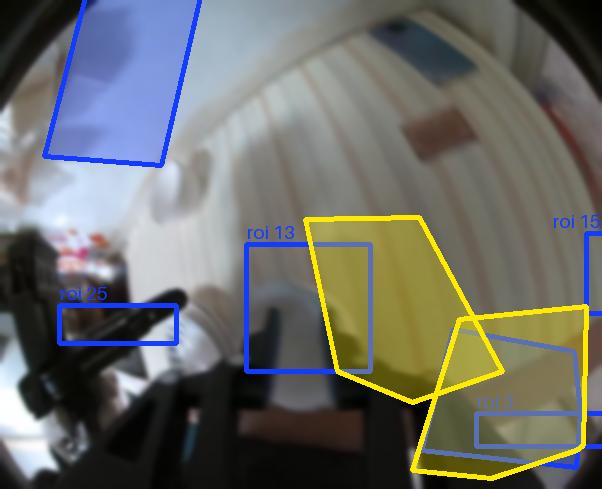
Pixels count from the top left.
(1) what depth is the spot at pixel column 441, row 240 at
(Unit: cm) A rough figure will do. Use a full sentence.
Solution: By my estimate, the spot at pixel column 441, row 240 is 18 cm from the camera.
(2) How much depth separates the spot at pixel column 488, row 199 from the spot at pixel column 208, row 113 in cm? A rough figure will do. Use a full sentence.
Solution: The spot at pixel column 208, row 113 is farther from the camera than the spot at pixel column 488, row 199 by 18 cm.
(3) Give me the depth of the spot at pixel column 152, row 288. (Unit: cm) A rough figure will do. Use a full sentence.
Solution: The depth of the spot at pixel column 152, row 288 is 48 cm.
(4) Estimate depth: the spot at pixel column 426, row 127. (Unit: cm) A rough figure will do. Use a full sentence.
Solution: The spot at pixel column 426, row 127 is at a depth of 19 cm.
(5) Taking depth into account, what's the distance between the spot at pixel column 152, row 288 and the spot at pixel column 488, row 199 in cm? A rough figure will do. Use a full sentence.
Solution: The estimated distance from the spot at pixel column 488, row 199 to the spot at pixel column 152, row 288 is 64 cm.
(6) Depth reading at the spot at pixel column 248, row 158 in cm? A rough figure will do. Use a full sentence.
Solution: The range from the camera to the spot at pixel column 248, row 158 is 32 cm.
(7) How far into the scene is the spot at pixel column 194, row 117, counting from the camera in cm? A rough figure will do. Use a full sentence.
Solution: The image puts the spot at pixel column 194, row 117 at a depth of 34 cm.
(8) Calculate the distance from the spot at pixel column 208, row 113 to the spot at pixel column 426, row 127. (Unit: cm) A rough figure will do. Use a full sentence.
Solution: The Euclidean distance from the spot at pixel column 208, row 113 to the spot at pixel column 426, row 127 measures 36 cm.
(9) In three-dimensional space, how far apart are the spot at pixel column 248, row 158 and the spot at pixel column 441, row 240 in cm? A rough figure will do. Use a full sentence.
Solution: Taking depth into account, the spot at pixel column 248, row 158 and the spot at pixel column 441, row 240 are 28 cm apart.
